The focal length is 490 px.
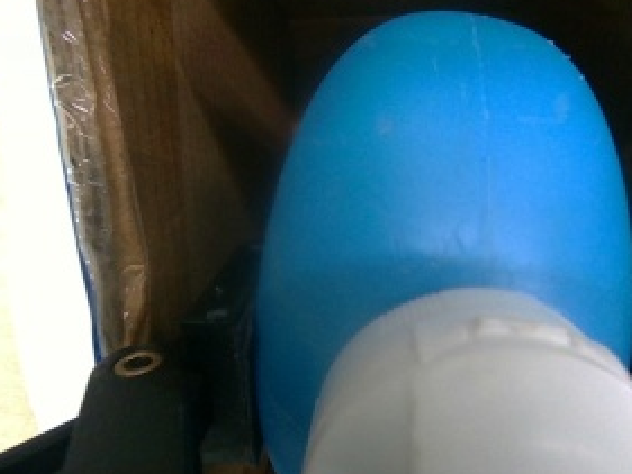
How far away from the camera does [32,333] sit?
269 mm

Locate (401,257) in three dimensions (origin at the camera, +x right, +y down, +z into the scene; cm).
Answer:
(1.2, 0.3, 7.0)

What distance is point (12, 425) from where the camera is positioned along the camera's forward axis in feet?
0.970

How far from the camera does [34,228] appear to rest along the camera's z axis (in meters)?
0.253

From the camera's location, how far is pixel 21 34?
230 millimetres

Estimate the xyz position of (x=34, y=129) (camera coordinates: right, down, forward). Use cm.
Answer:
(-12.8, -5.0, 24.0)

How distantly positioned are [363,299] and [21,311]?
251 mm

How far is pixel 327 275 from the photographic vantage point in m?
0.074

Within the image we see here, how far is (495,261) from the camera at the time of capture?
2.69 inches

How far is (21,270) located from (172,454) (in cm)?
24.0

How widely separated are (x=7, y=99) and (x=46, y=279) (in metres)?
0.086

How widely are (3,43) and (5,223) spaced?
8.7 cm

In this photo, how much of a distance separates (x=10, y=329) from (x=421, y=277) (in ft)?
0.915

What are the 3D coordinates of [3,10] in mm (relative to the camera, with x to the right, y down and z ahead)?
(-134, -99, 229)

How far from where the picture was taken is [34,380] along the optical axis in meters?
0.275

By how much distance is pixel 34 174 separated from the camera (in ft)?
0.806

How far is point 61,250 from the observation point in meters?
0.254
